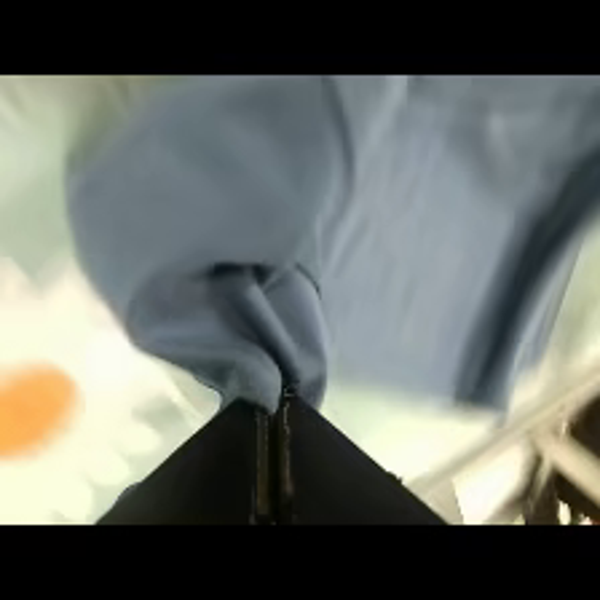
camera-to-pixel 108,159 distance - 20.6 centimetres
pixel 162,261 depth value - 23.2 centimetres
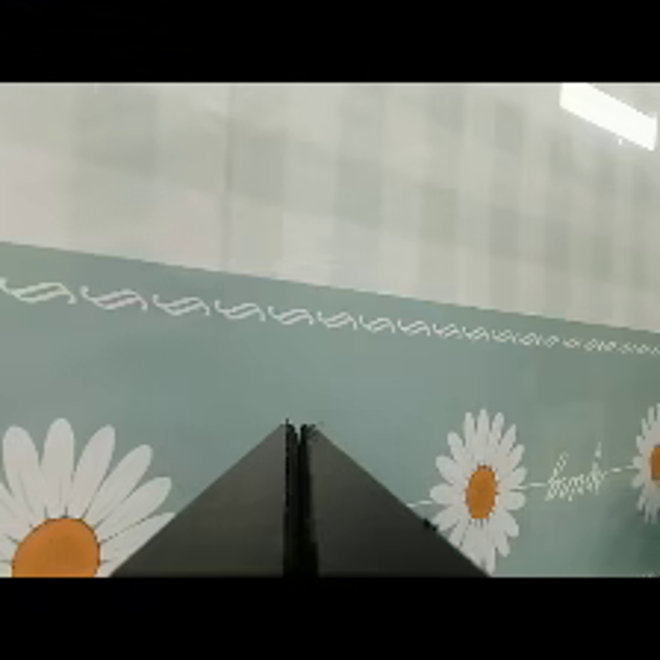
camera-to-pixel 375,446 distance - 42.3 centimetres
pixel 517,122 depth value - 51.9 centimetres
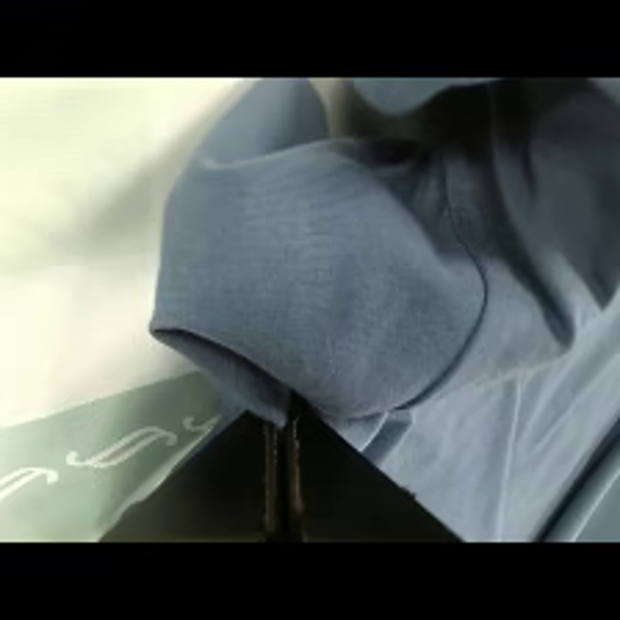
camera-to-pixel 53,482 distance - 18.4 centimetres
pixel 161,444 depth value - 20.0 centimetres
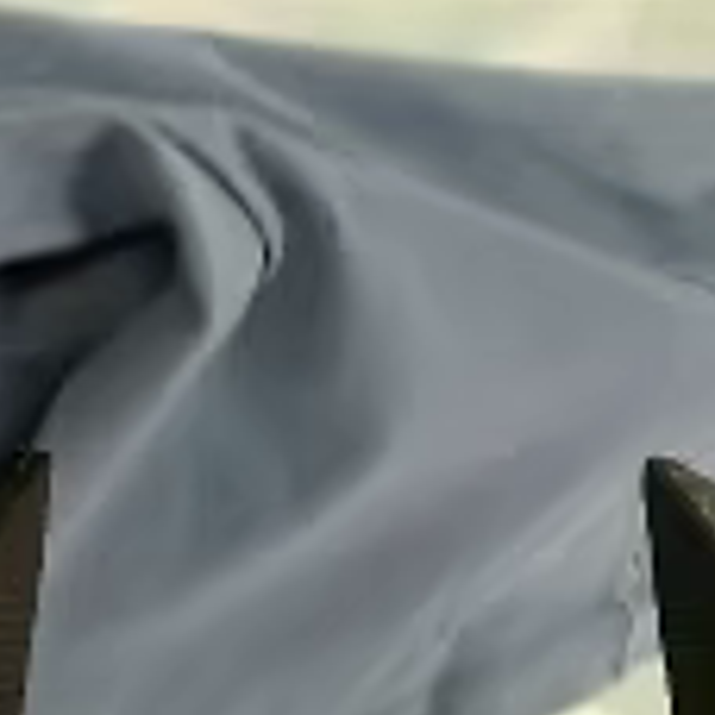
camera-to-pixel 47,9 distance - 19.8 centimetres
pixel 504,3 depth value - 25.2 centimetres
